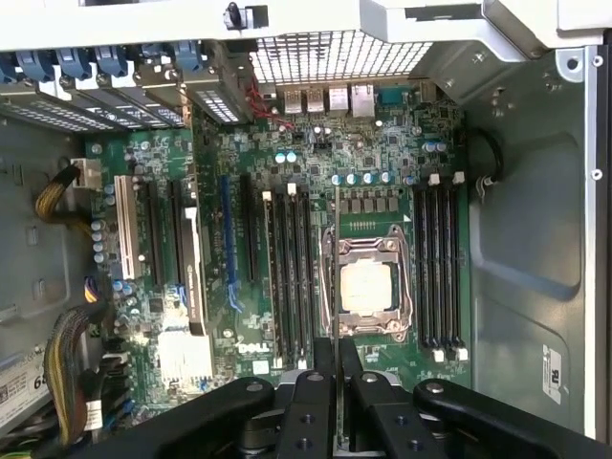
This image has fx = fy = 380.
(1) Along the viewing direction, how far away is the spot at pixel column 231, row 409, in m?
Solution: Maybe 0.090 m.
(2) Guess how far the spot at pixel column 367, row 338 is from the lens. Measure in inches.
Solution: I'd say 12.9 in.
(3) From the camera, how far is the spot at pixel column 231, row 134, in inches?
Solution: Estimated at 12.5 in.
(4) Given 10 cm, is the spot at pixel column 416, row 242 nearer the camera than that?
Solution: Nope.
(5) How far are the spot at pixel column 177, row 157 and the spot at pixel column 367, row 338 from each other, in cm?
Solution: Roughly 22.5 cm.
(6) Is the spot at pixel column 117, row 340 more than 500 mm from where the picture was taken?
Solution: Nope.
